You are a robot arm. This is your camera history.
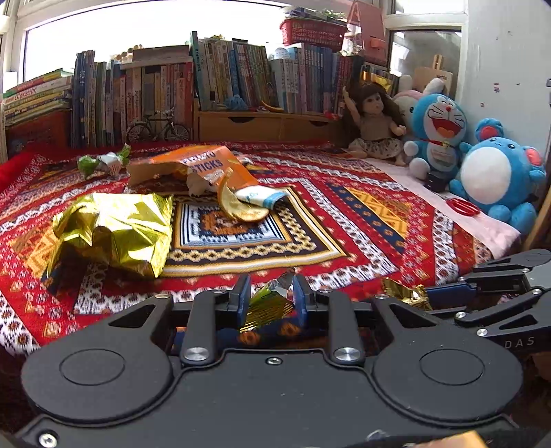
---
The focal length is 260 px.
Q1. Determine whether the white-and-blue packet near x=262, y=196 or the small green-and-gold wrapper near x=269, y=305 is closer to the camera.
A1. The small green-and-gold wrapper

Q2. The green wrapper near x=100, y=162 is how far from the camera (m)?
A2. 0.384 m

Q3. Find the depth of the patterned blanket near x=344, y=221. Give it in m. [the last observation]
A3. 0.330 m

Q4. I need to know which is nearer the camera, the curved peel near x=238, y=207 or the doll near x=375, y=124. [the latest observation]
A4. The curved peel

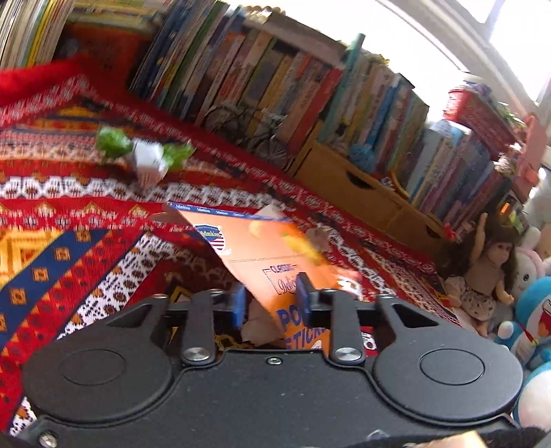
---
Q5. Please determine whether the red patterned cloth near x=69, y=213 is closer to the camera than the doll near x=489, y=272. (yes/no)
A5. Yes

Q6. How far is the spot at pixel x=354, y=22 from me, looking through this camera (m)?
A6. 0.482 m

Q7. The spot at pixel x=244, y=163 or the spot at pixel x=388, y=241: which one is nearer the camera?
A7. The spot at pixel x=244, y=163

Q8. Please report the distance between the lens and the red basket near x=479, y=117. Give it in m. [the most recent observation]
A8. 0.428 m

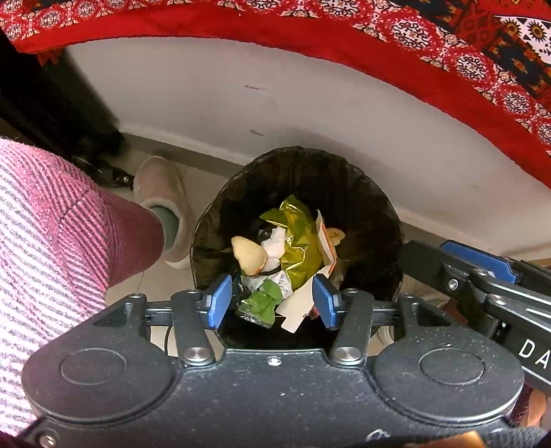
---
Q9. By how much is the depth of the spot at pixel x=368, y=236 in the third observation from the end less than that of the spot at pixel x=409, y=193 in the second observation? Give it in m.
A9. 0.203 m

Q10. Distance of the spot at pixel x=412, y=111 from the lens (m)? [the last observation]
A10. 0.229 m

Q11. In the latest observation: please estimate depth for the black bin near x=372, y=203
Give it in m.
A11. 0.350 m

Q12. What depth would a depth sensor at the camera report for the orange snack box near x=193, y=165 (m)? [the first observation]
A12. 0.324 m

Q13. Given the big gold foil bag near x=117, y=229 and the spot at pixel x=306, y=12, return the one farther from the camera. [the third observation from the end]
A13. The spot at pixel x=306, y=12

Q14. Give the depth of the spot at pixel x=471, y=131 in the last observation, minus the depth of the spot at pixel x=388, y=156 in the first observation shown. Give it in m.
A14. -0.459 m

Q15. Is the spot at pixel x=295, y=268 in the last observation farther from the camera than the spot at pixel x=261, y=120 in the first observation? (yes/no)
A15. No

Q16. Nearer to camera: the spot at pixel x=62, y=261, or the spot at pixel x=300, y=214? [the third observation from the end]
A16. The spot at pixel x=62, y=261

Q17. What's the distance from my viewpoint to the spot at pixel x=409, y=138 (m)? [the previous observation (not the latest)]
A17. 0.487 m

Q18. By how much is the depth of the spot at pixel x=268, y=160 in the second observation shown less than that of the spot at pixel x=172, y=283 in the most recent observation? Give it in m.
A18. 0.086 m

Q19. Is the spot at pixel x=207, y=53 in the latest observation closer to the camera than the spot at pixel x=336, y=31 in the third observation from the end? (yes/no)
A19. Yes

